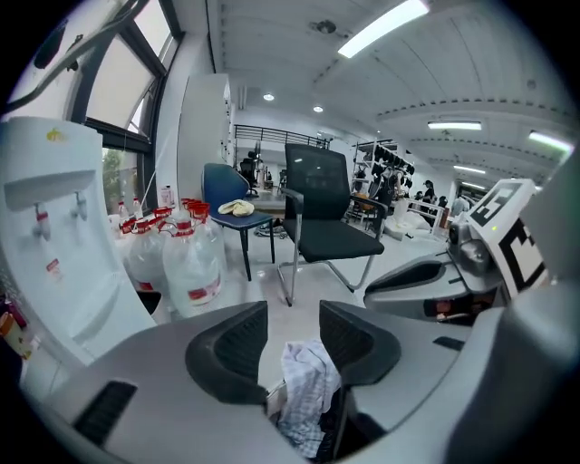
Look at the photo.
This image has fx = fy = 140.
Find the distance between the black office chair near (328, 213) and the camera.
(a) 48.4 centimetres
(b) 96.3 centimetres
Answer: b
Give the depth of pixel (315, 247) relative to the camera.
(a) 56.6 centimetres
(b) 30.1 centimetres
(c) 16.0 centimetres
Answer: a
Guess how far pixel (235, 128) is from the lens.
(a) 530.7 centimetres
(b) 804.4 centimetres
Answer: a
Would you say pixel (392, 291) lies more than 6 centimetres from where the camera is?
(a) No
(b) Yes
Answer: b
